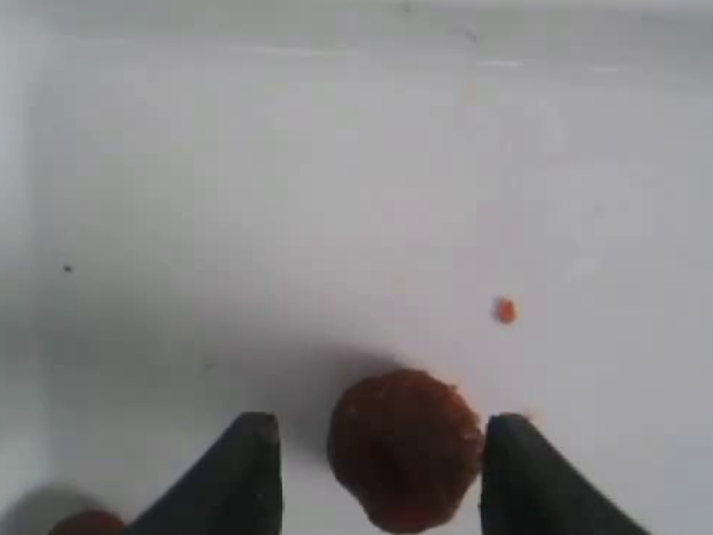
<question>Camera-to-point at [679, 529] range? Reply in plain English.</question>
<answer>Estimated at 147 millimeters.</answer>
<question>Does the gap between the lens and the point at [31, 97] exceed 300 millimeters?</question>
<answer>No.</answer>
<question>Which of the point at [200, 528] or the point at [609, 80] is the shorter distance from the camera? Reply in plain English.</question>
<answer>The point at [200, 528], I think.</answer>
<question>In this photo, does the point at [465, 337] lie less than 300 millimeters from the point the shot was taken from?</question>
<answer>Yes.</answer>
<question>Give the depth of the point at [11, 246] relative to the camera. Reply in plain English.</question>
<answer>Roughly 160 millimeters.</answer>
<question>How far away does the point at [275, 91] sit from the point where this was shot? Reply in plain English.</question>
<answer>That's 140 millimeters.</answer>
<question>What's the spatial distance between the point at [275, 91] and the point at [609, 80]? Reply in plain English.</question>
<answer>Close to 62 millimeters.</answer>
